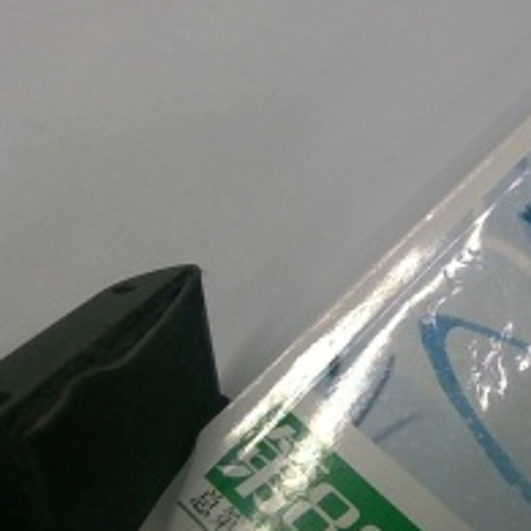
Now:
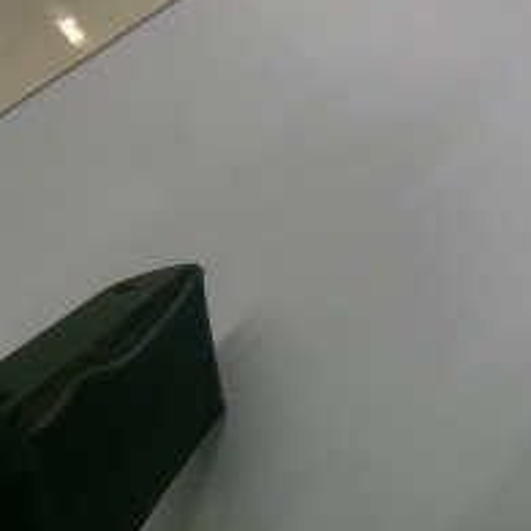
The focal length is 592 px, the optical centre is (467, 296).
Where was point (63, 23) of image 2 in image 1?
out of view
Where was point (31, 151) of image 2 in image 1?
out of view
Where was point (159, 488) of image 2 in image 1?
on the gripper
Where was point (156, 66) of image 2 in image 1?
out of view
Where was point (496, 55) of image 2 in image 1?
out of view
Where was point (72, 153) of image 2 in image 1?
out of view
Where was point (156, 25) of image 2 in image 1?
out of view
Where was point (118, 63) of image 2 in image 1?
out of view
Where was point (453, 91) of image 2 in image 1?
out of view
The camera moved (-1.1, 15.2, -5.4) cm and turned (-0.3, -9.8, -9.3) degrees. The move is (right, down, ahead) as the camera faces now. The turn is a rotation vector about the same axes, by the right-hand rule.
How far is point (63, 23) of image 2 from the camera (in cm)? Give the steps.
Match in image 1: out of view, so can't triangulate
Depth by eye ≈ 12.6 cm
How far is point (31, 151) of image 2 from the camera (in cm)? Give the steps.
Match in image 1: out of view, so can't triangulate
Depth by eye ≈ 11.3 cm
